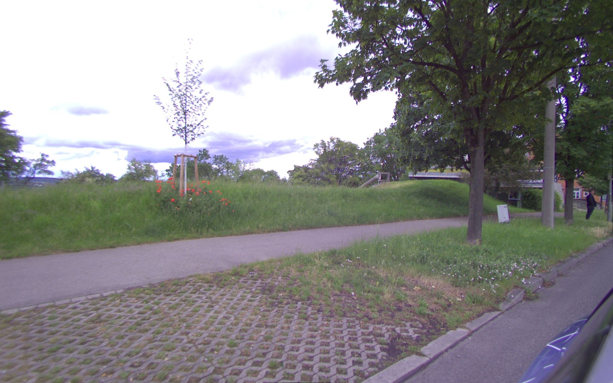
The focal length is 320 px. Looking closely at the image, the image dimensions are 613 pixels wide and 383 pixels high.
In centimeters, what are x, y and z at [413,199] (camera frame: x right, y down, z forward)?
(630, 66, 1799)

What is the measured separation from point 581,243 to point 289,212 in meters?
8.28

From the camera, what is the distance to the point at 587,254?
7.63 m

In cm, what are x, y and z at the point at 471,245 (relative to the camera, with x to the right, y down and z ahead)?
(398, 130, 746)

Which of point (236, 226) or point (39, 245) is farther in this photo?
point (236, 226)

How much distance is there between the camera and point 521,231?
9406 mm

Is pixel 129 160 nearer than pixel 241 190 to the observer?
No

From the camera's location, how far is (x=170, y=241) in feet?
23.9

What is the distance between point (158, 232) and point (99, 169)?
42702mm

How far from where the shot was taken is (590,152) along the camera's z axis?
43.0 ft

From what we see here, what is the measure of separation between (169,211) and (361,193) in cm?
982

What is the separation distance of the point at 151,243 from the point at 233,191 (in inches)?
174

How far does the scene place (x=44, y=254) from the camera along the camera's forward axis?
596 cm

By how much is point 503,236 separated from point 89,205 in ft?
35.9

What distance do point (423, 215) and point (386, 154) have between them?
56.9 m

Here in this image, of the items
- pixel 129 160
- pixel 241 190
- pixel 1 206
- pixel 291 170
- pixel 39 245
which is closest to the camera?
pixel 39 245

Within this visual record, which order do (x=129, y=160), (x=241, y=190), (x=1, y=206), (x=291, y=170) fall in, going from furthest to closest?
(x=291, y=170)
(x=129, y=160)
(x=241, y=190)
(x=1, y=206)

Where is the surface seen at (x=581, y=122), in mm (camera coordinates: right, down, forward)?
(10974, -2482, 12449)

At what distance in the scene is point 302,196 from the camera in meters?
13.7

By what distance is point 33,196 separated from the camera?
8.08 m

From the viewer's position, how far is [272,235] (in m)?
8.75

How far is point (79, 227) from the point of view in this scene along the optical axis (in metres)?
7.17

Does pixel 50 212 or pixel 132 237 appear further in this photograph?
pixel 50 212
